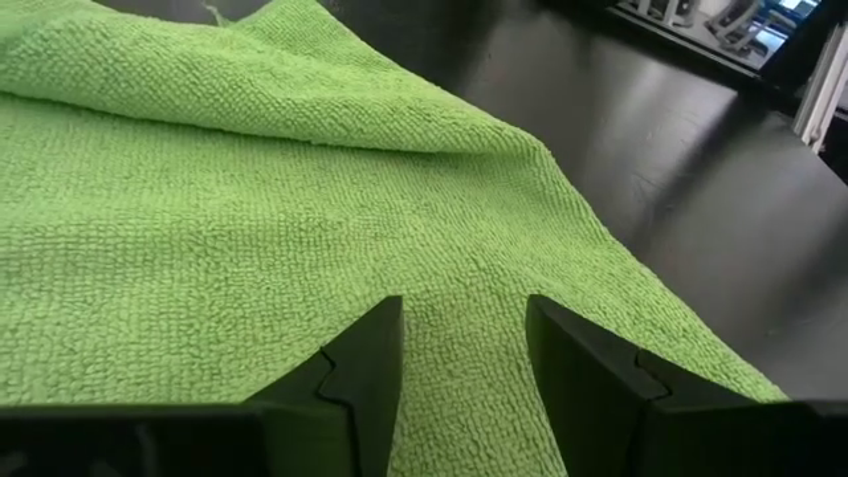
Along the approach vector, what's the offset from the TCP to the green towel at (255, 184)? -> 50 millimetres.
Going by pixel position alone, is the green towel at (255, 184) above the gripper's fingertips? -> Yes.
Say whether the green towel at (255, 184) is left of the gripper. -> Yes.
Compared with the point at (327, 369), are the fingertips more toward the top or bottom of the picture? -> Top.
